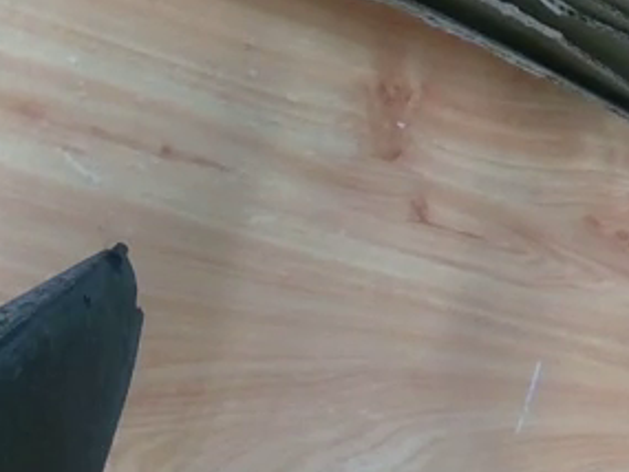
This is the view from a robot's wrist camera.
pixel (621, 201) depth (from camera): 30.5 cm
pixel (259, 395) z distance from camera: 26.9 cm
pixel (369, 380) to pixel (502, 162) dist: 7.9 cm
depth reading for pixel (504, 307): 29.1 cm
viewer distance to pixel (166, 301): 26.5 cm
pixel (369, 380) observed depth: 27.7 cm
